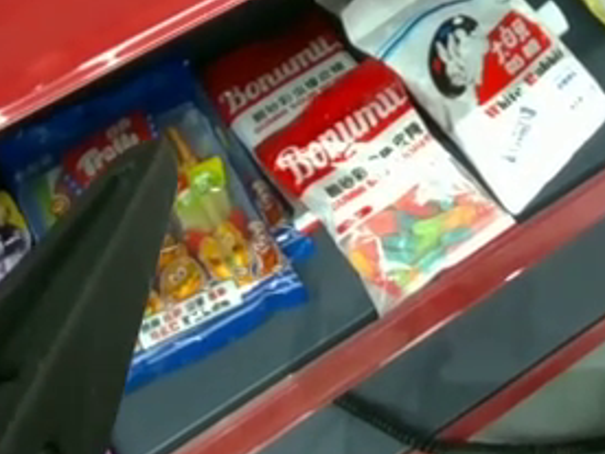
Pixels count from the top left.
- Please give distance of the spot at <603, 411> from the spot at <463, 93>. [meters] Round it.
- 0.60 m
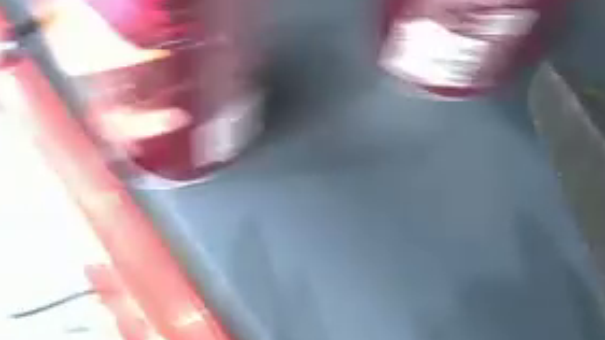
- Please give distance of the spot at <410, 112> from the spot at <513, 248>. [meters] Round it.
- 0.07 m
